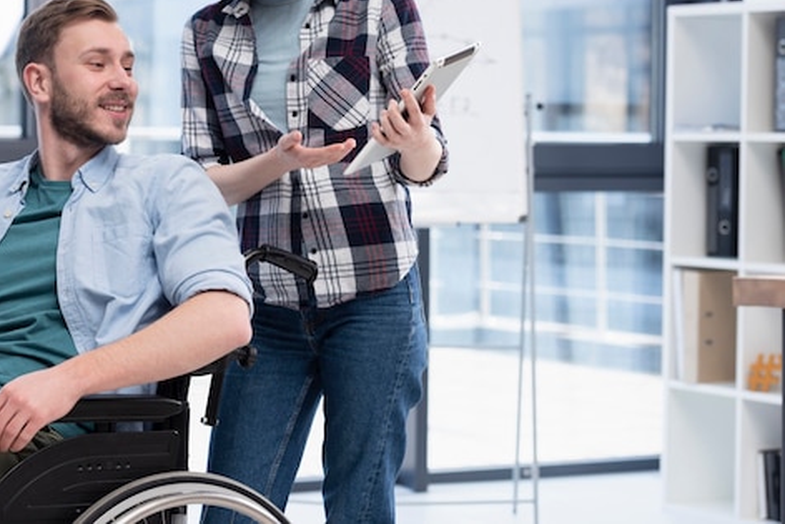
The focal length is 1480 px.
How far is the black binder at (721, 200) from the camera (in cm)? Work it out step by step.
Edges: (722, 143), (720, 257)
Physical span: about 30.6 cm
Apparent span = sqrt((722 - 720)^2 + (257 - 143)^2) = 114 px
Depth = focal length * physical span / apparent span = 1480 * 30.6 / 114 = 397.3 cm
